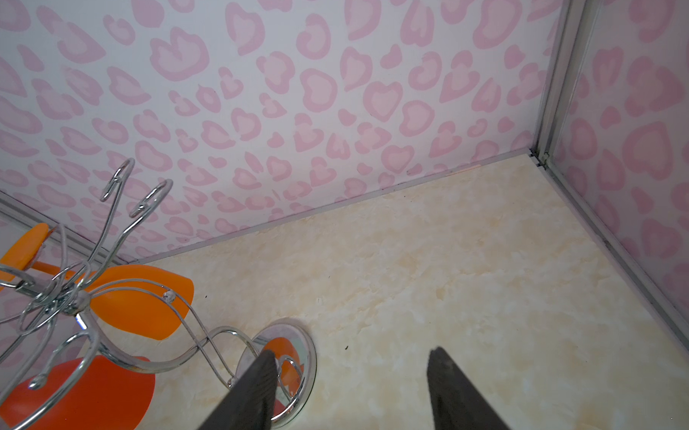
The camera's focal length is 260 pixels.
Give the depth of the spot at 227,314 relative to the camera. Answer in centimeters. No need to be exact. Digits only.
55
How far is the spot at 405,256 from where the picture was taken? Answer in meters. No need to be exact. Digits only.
0.48
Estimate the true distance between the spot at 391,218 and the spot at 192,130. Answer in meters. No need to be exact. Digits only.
0.44
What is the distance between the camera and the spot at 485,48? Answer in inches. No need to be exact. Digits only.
17
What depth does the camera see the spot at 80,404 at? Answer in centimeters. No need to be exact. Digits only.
26
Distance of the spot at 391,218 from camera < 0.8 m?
Yes
